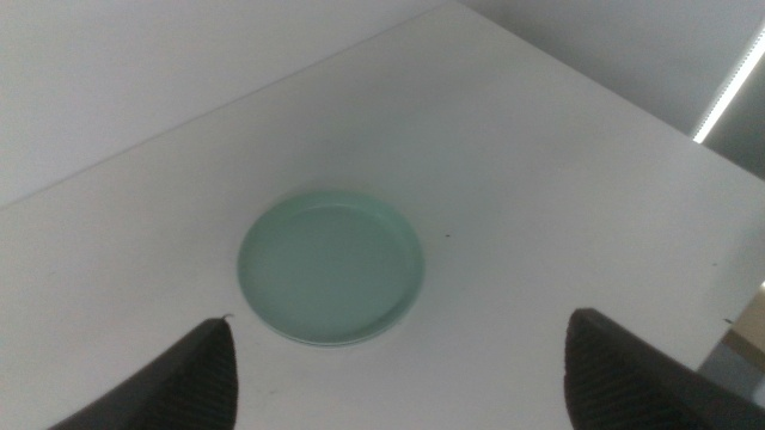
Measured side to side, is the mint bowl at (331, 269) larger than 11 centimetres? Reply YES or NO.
YES

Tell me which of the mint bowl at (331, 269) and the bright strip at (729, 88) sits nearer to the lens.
mint bowl

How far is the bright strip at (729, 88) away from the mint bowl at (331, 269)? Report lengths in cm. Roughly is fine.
61

